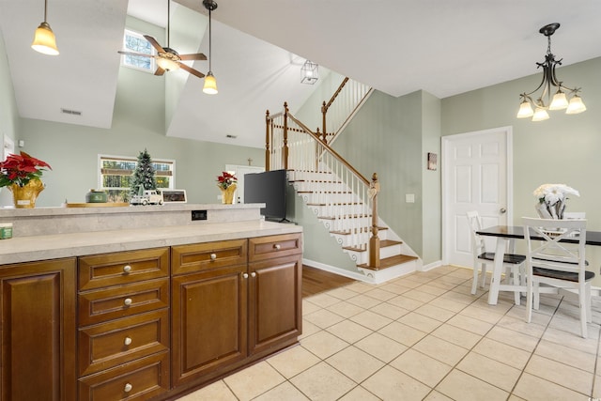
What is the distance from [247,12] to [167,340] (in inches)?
107

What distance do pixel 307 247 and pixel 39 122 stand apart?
590 cm

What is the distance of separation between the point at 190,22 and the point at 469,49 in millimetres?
4991

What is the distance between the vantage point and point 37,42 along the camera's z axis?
2.16 m

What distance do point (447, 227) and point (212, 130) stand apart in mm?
5876

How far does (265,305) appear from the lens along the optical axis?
198cm

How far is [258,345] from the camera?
196 cm

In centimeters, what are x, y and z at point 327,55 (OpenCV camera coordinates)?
(32, -174, 328)

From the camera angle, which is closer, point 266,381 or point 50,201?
point 266,381

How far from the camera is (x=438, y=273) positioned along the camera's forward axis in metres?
4.16

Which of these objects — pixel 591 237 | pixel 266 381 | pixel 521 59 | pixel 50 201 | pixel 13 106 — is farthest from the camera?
pixel 50 201

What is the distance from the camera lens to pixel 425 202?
14.3 ft

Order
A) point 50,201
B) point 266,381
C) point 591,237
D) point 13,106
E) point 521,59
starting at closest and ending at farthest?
point 266,381 → point 591,237 → point 521,59 → point 13,106 → point 50,201

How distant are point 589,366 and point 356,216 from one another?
310 cm

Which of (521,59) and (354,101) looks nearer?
(521,59)

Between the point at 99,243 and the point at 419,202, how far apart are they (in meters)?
4.15

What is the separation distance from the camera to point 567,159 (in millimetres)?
3463

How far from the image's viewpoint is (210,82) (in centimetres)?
341

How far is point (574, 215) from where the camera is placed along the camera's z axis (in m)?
3.17

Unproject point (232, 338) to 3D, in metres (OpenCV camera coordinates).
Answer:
(-0.45, 0.92, 1.82)

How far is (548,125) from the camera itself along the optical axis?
360 centimetres

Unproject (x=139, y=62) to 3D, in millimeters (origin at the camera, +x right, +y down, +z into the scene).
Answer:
(-3894, -3338, 6602)

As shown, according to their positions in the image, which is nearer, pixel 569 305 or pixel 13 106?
pixel 569 305
